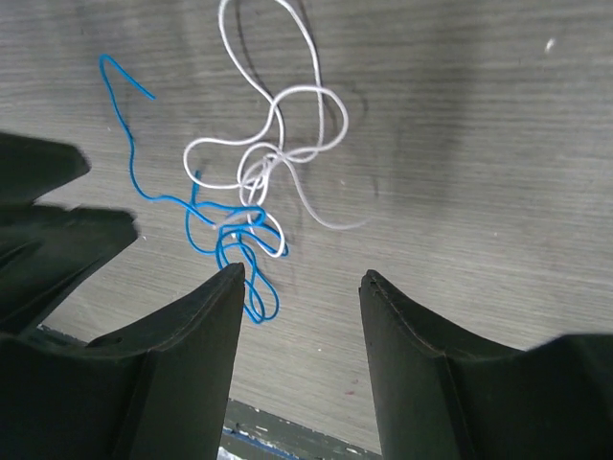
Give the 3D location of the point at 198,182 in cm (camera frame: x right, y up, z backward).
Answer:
(-6.1, 2.6, -21.0)

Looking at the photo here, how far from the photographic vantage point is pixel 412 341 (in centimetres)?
7.7

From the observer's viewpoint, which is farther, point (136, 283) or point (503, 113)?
point (136, 283)

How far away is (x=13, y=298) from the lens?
0.426 ft

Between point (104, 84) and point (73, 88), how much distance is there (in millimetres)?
27

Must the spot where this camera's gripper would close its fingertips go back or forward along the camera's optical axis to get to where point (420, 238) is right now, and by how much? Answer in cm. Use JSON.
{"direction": "forward", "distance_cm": 2.5}

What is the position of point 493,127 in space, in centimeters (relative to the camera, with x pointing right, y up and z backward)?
(6.9, 3.8, -13.8)

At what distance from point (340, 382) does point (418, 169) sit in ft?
0.556

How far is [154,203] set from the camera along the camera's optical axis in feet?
0.785

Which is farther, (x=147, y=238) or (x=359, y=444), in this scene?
(x=359, y=444)

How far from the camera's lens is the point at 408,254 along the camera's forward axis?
0.598ft

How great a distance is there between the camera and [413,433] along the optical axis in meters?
0.076

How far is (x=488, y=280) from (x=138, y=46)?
0.658 feet

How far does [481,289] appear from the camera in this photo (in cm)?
17.6

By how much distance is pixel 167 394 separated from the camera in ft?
0.227

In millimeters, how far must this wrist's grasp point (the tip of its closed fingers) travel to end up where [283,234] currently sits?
51

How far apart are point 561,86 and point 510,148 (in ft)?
0.082

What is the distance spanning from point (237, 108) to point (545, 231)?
144mm

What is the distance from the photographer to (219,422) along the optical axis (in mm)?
110

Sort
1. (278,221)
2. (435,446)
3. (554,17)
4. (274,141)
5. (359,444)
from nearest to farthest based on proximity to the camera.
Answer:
(435,446)
(554,17)
(274,141)
(278,221)
(359,444)

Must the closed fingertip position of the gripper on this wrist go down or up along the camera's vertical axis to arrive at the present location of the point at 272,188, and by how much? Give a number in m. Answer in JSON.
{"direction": "up", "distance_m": 0.039}

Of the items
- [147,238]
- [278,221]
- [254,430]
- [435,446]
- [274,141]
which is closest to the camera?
[435,446]

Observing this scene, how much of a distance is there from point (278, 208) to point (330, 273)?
47 millimetres

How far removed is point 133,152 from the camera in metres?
0.222

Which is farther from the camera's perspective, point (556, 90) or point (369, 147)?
point (369, 147)

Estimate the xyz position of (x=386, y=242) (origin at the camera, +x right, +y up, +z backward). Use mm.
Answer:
(38, -6, -184)

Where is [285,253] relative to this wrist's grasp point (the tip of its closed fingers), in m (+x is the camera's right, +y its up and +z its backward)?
(-0.010, 0.004, -0.065)
